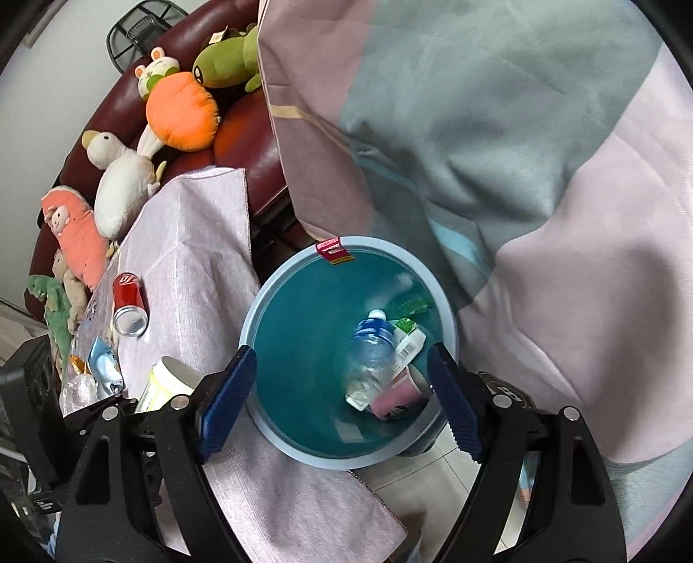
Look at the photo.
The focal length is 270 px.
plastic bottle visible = yes
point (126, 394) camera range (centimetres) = 27.8
